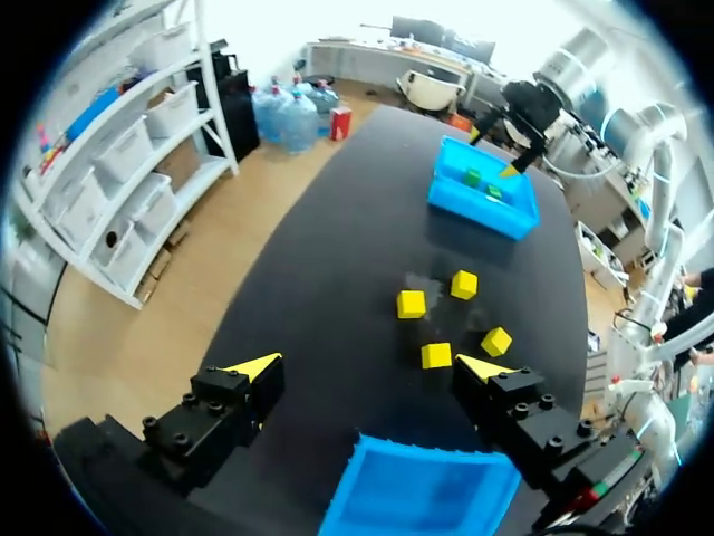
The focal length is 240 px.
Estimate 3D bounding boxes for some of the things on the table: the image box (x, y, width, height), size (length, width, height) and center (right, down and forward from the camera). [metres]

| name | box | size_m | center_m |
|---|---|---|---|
| yellow cube | [421, 343, 31, 27] | [0.034, 0.030, 0.029] | [0.101, 0.117, 0.281] |
| yellow cube | [481, 327, 31, 30] | [0.038, 0.033, 0.030] | [0.202, 0.111, 0.292] |
| yellow cube | [397, 290, 29, 29] | [0.035, 0.033, 0.028] | [0.072, 0.053, 0.312] |
| yellow cube | [451, 270, 26, 30] | [0.037, 0.032, 0.030] | [0.160, 0.029, 0.332] |

